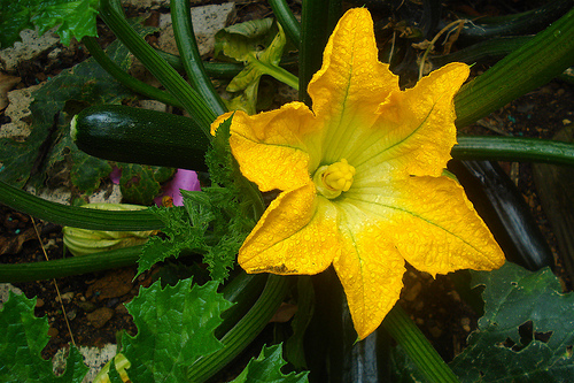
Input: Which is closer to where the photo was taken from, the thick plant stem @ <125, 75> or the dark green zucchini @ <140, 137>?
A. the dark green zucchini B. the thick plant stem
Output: A.
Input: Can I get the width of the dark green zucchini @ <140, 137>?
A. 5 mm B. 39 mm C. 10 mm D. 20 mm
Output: B.
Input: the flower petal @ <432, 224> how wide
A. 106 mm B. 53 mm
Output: B.
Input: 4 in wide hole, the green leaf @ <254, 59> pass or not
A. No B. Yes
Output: B.
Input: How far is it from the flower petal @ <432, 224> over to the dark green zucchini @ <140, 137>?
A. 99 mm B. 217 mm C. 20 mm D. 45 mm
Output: B.
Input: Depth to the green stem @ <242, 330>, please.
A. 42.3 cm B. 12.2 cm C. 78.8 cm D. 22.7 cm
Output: A.
